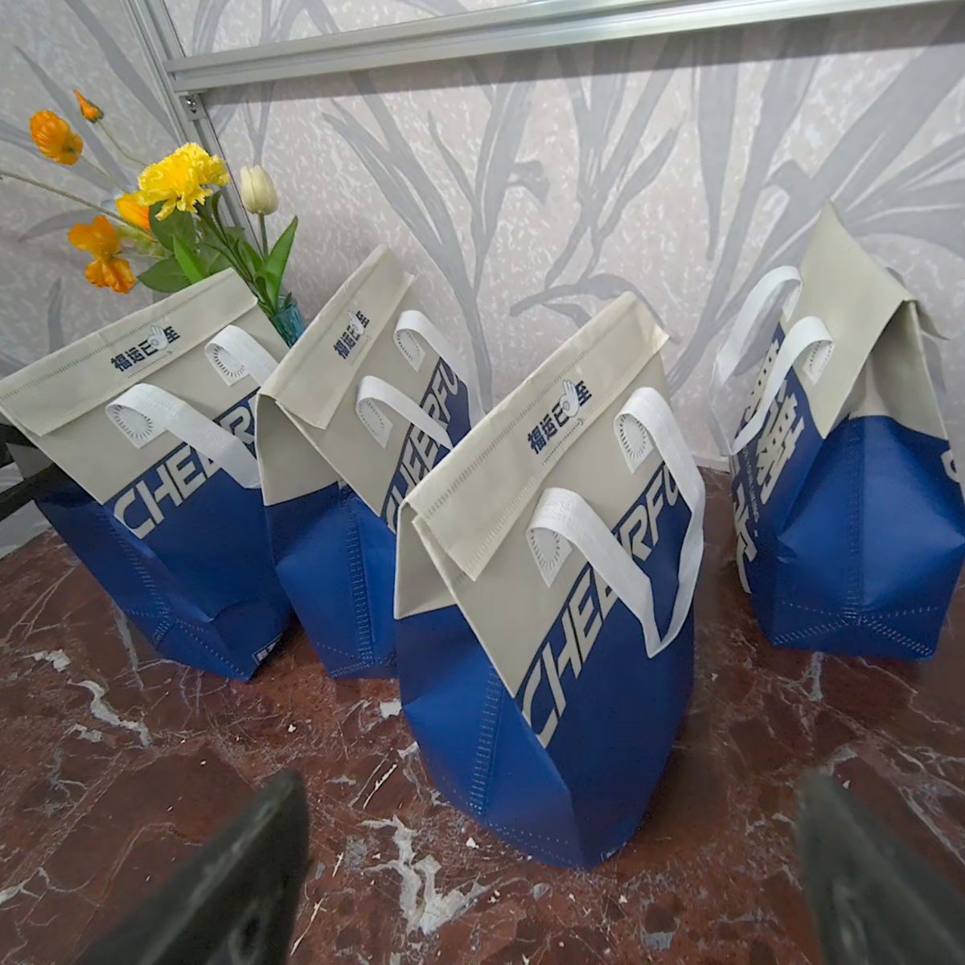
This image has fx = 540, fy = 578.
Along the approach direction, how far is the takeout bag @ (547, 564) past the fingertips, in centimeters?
I'd say 14.2 cm.

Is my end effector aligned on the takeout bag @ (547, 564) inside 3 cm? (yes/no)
no

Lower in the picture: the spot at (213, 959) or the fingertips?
In the picture, the spot at (213, 959) appears lower than the fingertips.

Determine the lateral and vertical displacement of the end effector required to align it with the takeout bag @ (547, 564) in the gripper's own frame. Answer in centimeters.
Move the gripper 0.2 cm left and 5.1 cm down.

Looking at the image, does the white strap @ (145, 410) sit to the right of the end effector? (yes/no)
no

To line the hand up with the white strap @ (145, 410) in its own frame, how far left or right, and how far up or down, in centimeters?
It's 27.4 cm left and 3.2 cm down.

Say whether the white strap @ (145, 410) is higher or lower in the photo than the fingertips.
The white strap @ (145, 410) is higher in the photo.

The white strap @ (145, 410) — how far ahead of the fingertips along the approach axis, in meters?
Around 0.283 m forward.

